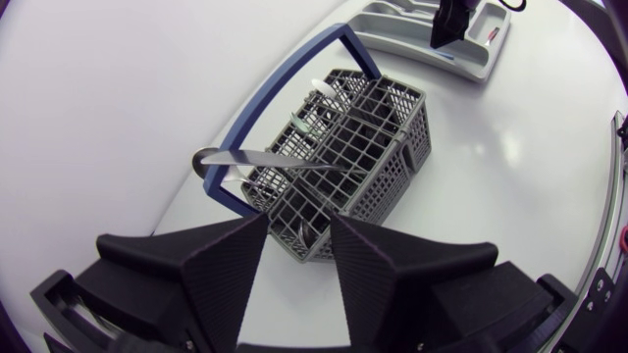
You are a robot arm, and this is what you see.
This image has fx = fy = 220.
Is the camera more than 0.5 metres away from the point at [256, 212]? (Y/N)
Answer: N
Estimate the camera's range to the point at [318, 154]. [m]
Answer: 0.245 metres
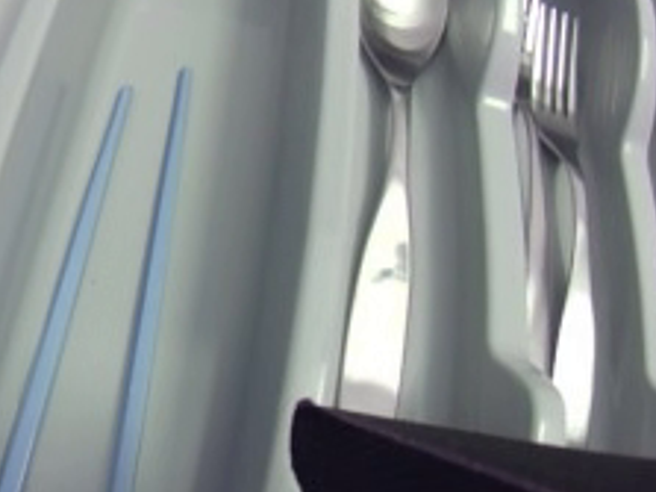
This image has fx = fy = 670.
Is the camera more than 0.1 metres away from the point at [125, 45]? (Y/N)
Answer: Y
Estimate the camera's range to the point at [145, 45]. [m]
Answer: 0.228 metres
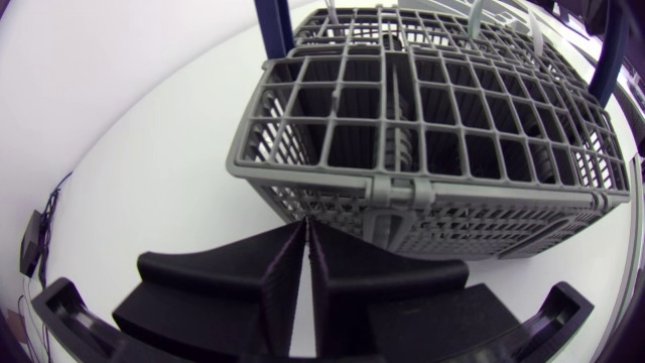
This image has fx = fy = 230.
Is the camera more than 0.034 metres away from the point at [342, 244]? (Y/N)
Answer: Y
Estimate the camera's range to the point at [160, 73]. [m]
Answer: 0.415 metres
